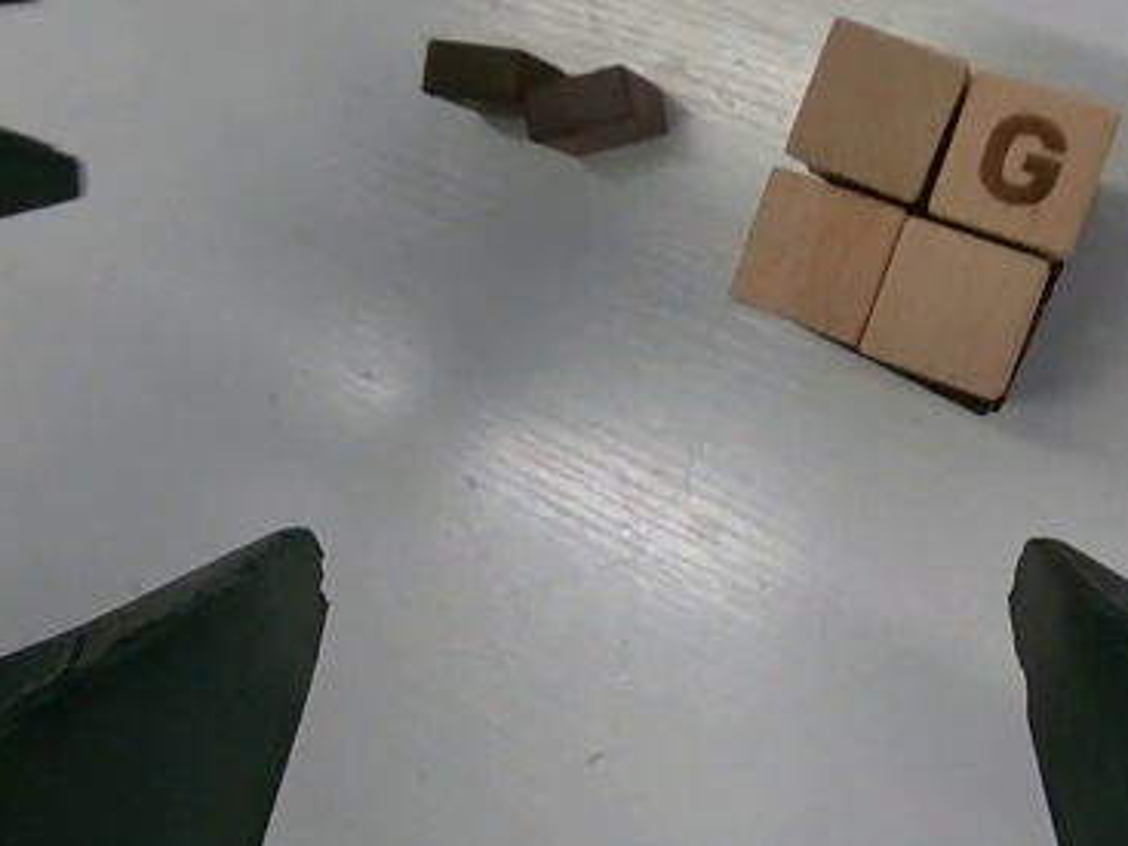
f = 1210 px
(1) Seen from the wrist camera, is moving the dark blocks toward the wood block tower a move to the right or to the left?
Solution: Right
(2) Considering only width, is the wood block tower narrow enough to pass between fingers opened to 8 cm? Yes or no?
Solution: Yes
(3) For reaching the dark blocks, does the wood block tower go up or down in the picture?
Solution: Up
